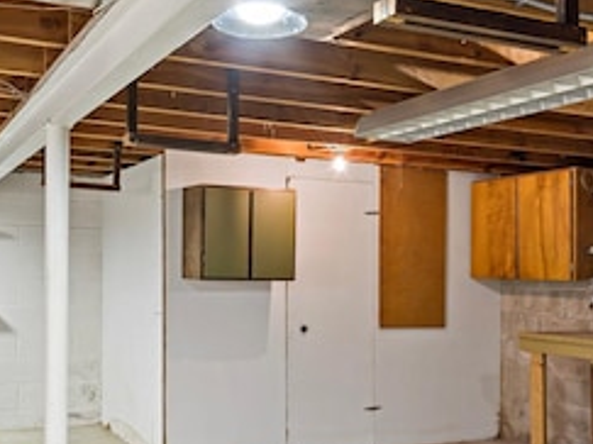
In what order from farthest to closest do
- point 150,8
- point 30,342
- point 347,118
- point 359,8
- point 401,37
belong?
1. point 30,342
2. point 347,118
3. point 401,37
4. point 359,8
5. point 150,8

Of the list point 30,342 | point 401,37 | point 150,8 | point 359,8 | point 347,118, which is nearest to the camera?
point 150,8

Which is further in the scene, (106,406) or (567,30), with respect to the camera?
(106,406)

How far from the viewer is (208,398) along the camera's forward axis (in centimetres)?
481

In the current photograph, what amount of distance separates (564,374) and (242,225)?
2.73 meters

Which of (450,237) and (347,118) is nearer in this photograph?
(347,118)

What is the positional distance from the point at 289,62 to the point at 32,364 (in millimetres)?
3716

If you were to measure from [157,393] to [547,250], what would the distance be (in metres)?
2.87

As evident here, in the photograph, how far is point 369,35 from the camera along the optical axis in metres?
2.71

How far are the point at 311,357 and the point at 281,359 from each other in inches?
9.4

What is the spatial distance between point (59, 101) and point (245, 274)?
2.31m

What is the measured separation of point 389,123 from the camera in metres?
3.46

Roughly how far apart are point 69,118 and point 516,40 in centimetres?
160

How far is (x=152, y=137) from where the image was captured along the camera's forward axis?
142 inches

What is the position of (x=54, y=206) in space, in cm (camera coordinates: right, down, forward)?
(-98, -7, 285)

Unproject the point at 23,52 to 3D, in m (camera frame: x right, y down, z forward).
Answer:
(-1.09, -0.67, 2.79)

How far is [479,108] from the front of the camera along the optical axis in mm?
3077

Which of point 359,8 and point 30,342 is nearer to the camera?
point 359,8

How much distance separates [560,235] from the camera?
5.44 metres

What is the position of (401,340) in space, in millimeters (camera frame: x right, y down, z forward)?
(736, 900, 5679)

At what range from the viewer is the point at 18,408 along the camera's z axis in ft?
18.0

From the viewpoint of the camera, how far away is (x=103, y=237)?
19.5ft

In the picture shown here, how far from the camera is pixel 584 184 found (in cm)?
544
